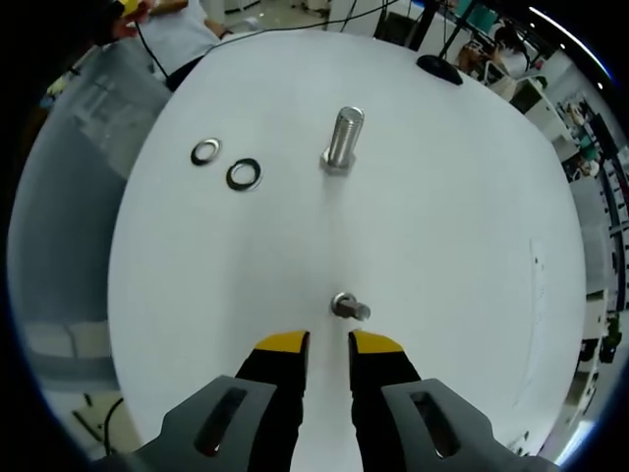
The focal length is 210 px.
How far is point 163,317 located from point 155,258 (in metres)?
0.055

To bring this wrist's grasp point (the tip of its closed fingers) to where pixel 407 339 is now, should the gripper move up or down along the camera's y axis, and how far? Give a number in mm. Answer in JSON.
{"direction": "down", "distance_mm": 24}

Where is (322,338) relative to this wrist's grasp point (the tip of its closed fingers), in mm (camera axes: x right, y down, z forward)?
(-3, 15, 25)

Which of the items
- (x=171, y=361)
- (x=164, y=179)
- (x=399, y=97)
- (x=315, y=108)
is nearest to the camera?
(x=171, y=361)

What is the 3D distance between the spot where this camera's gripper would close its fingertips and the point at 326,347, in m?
0.033

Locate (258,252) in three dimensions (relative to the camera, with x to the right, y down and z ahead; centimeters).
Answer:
(-5.0, 0.9, 16.2)

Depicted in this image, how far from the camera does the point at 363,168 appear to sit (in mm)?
189

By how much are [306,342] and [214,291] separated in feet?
0.322

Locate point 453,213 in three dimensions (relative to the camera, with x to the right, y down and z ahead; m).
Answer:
(0.141, -0.029, 0.189)

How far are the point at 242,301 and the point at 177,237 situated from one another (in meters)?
0.085

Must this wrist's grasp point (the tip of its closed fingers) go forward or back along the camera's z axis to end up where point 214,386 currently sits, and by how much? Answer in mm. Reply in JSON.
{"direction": "back", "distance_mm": 73}

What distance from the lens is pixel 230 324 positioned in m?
0.146

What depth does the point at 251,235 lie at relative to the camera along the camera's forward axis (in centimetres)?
16.4

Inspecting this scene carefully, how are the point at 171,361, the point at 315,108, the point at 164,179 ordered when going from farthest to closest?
the point at 315,108, the point at 164,179, the point at 171,361

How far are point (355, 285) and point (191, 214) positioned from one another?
15.8 centimetres

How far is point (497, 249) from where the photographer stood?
188mm

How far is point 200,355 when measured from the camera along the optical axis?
0.446 feet

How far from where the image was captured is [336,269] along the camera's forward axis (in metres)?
0.165

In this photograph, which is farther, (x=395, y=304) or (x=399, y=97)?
(x=399, y=97)

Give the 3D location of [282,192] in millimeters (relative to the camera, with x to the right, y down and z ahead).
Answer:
(-34, -42, 175)

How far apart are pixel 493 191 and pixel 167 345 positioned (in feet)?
1.372

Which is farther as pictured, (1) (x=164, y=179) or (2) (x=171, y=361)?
(1) (x=164, y=179)

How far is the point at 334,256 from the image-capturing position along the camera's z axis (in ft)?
0.547

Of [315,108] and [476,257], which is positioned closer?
[476,257]

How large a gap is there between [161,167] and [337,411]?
0.986 feet

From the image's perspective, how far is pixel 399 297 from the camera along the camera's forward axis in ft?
0.538

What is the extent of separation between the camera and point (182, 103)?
19.5cm
